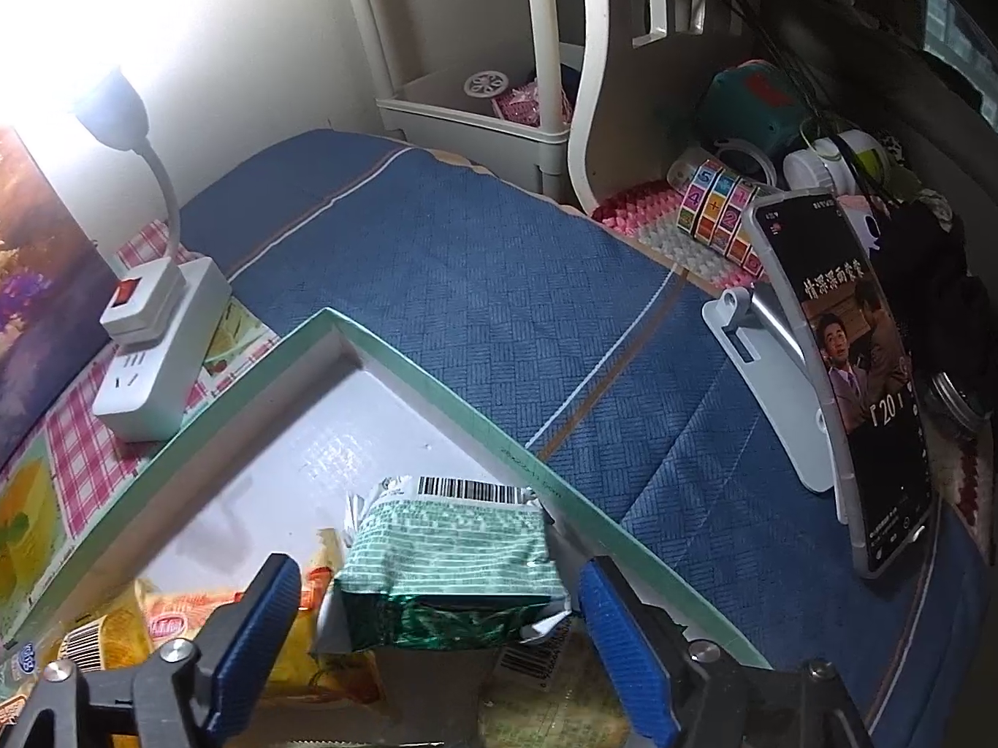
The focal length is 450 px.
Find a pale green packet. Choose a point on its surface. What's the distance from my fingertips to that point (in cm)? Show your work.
Where the fingertips would meet: at (438, 561), depth ≈ 12.9 cm
Pale green packet: at (449, 565), depth ≈ 11.7 cm
Ahead = object depth - fingertip depth = 11.7 - 12.9 = -1.2 cm
Right of the fingertips ≈ 0.3 cm
Down from the fingertips ≈ -0.3 cm
Total distance = √(ahead² + right² + down²) = √((-1.2)² + 0.3² + (-0.3)²) = 1.3 cm
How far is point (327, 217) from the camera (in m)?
0.279
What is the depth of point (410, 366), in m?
0.171
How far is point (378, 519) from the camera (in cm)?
13.0
